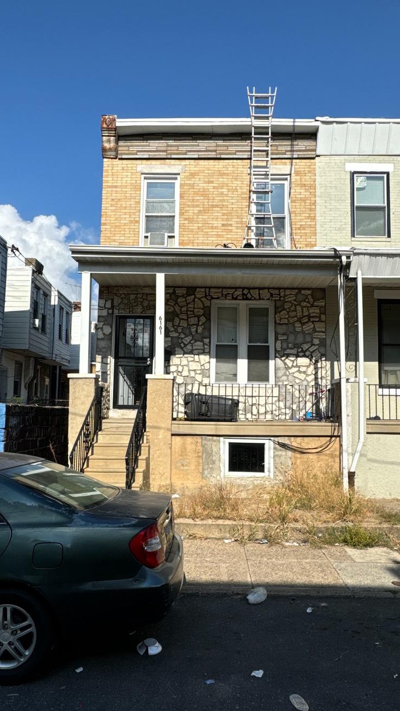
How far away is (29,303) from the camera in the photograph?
23.1m

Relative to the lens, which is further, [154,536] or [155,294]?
[155,294]

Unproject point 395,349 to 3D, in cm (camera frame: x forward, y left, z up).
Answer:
(1194, -407, 12)

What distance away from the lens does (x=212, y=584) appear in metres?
5.94

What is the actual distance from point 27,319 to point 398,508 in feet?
57.5

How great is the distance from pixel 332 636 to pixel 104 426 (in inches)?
276

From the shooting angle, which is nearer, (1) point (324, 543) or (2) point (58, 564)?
(2) point (58, 564)

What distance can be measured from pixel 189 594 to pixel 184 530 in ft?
6.67

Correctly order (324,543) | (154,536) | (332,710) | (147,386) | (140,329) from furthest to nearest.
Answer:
(140,329) → (147,386) → (324,543) → (154,536) → (332,710)

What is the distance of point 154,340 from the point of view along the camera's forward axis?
12029mm

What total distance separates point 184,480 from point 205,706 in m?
6.73

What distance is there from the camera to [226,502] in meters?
8.58

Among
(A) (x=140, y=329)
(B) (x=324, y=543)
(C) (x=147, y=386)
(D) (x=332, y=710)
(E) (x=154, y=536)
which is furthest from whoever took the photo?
(A) (x=140, y=329)

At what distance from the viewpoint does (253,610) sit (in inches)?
209

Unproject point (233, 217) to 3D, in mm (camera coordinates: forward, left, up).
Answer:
(12345, -716, 2955)

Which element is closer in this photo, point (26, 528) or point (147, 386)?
point (26, 528)

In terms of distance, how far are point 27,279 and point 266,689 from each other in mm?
21976

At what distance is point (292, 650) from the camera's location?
14.3 feet

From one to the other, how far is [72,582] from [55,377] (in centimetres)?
2783

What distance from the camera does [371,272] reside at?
10.3m

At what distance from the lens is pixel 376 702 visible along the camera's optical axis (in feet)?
11.7

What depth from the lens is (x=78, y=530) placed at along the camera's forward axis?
3.98m

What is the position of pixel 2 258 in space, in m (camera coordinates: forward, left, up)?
(20.59, 7.05, 3.47)
